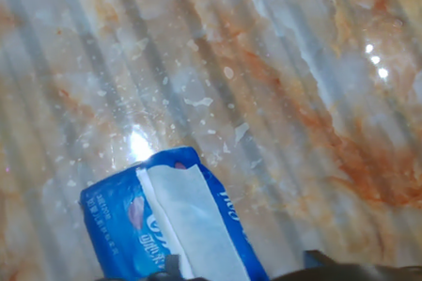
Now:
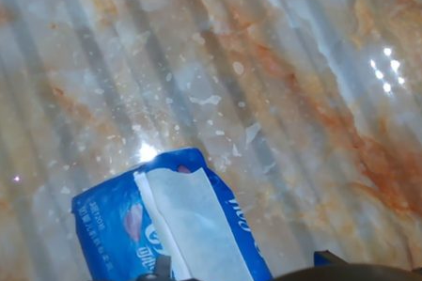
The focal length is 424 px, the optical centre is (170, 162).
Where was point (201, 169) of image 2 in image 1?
[196, 165]
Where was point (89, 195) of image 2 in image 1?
[96, 189]
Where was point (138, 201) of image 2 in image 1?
[140, 194]
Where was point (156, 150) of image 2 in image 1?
[154, 148]
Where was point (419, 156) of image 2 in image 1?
[390, 153]
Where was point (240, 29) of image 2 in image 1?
[230, 37]
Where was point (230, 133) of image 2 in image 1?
[221, 132]
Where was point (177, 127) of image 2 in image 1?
[172, 126]
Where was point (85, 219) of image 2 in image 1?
[92, 210]
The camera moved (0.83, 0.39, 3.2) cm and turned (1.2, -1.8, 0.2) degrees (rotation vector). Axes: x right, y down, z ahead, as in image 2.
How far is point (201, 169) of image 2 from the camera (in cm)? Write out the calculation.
In image 1: (196, 165)
Lens distortion: small
Without the rotation = (196, 165) rotated by (-1.2, 1.8, -0.2) degrees = (209, 174)
Shift in x = 209 - 201 = 8 px, too small to triangulate
Depth: about 27.5 cm
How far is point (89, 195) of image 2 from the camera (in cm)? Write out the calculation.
In image 1: (96, 189)
Lens distortion: small
Without the rotation = (96, 189) rotated by (-1.2, 1.8, -0.2) degrees = (110, 198)
Shift in x = 110 - 89 = 21 px
Pixels from centre = 110 - 170 = -60 px
Depth = (focal length * move right - pixels from centre * move ahead) / shift = (424 * 0.83 - (-60) * 3.2) / 21 = (351.92 - (-192)) / 21 = 543.92 / 21 = 25.9 cm
